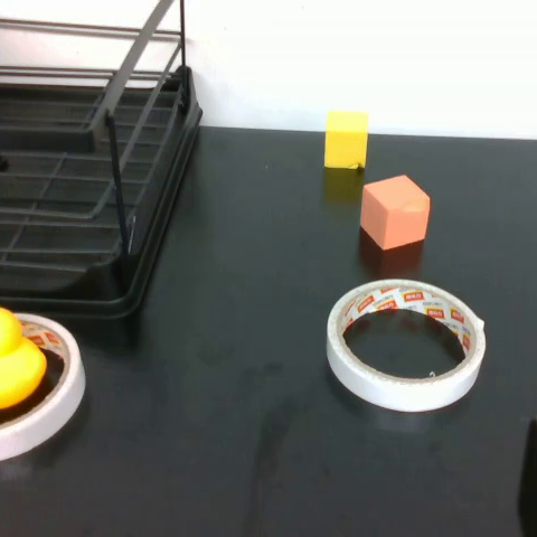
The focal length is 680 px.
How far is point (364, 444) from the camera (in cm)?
36.5
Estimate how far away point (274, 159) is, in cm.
59.0
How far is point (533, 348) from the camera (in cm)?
42.6
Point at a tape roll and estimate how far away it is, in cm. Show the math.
Pixel: (386, 391)
Opposite edges: (327, 345), (484, 345)
Size in pixels = 484 - 327 = 157 px
Real size ~ 9.2 cm
Distance = focal length * real size / size in pixels = 680 * 9.2 / 157 = 39.8 cm
